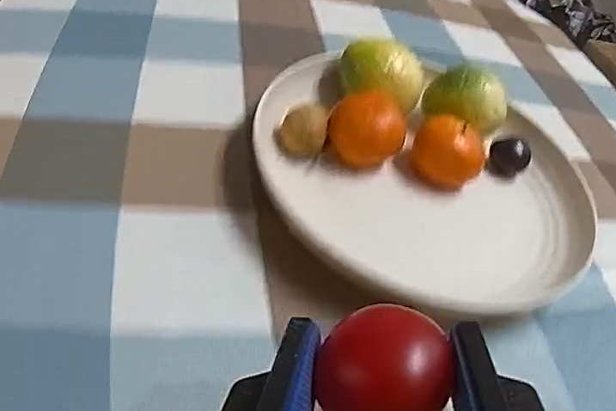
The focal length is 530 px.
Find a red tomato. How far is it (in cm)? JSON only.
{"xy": [387, 363], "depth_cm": 10.7}
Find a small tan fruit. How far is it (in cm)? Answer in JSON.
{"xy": [301, 133], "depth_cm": 27.0}
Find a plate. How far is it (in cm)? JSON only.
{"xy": [491, 246], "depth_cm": 28.2}
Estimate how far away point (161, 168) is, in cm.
25.2
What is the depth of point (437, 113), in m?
0.32
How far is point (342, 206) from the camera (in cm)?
26.8
